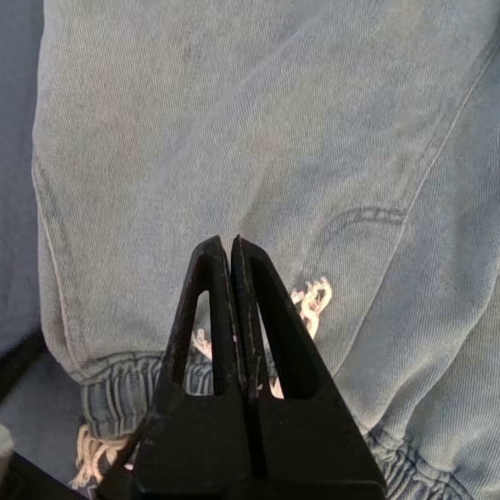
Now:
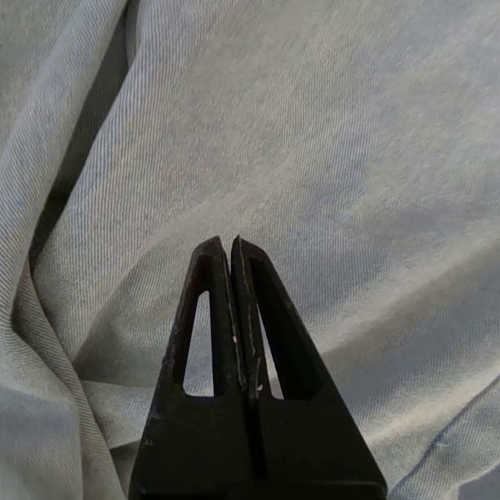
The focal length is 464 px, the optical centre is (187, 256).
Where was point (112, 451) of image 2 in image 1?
hidden
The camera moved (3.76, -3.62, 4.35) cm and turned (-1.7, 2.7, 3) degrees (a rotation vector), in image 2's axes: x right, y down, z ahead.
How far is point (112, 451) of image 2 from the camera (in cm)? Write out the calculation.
Same point in image 1: hidden, so can't triangulate
Estimated depth: about 18.1 cm
